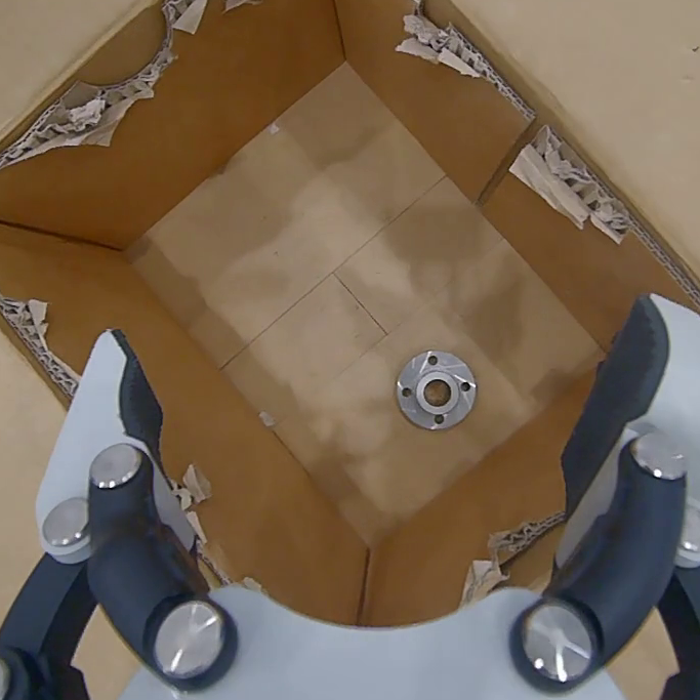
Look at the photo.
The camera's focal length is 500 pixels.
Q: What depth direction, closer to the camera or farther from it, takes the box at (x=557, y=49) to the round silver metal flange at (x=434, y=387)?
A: Farther
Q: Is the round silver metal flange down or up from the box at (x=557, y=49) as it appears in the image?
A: Down
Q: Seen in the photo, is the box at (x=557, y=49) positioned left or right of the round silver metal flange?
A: Right
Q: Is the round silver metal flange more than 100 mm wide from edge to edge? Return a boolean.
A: False
